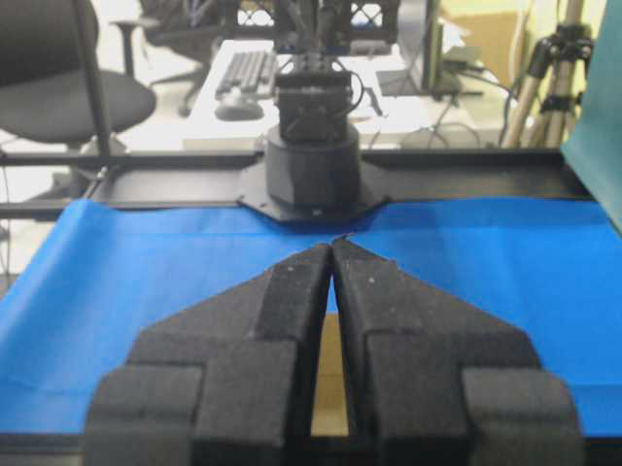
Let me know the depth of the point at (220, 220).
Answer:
643 mm
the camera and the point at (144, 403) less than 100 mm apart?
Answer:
yes
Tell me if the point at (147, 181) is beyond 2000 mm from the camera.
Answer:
no
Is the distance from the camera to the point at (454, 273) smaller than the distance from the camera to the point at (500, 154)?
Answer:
yes
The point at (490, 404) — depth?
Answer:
78 mm
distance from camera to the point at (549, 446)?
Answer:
77 mm
